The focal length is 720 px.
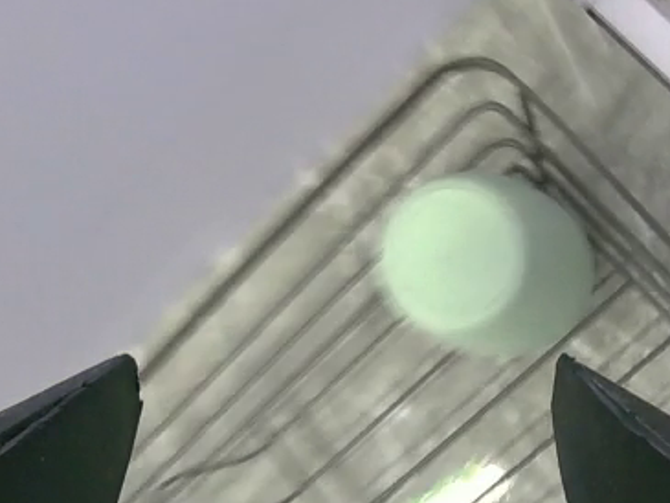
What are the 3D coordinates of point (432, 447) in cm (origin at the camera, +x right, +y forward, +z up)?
(5.1, 36.8, -10.1)

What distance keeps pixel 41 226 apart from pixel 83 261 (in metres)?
0.043

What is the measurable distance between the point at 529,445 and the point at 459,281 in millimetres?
148

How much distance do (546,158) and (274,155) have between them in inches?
5.64

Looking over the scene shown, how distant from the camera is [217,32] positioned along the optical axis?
0.300 m

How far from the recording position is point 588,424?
121 mm

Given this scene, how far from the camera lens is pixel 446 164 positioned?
0.382 m

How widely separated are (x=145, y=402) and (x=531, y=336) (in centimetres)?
26.8

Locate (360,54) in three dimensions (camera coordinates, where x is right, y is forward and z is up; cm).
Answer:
(1.3, 36.9, 9.9)

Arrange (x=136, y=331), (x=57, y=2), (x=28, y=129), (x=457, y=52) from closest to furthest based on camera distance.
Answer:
(x=57, y=2) → (x=28, y=129) → (x=457, y=52) → (x=136, y=331)

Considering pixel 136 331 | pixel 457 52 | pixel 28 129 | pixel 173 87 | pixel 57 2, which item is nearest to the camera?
pixel 57 2

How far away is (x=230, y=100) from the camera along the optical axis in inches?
13.34

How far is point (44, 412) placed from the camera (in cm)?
11.2

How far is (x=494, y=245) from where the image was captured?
0.234 metres

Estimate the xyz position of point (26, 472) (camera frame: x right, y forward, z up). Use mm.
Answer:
(-44, 103, -32)

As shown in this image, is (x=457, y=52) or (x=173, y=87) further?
(x=457, y=52)

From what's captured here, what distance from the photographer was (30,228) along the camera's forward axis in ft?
1.063

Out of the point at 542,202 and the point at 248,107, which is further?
the point at 248,107

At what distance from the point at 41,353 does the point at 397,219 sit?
0.254 m

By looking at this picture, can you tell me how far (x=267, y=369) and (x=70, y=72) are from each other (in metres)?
0.205

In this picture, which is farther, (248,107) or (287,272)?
(287,272)

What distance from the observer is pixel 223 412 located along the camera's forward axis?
1.396 ft

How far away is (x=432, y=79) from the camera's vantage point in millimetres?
390
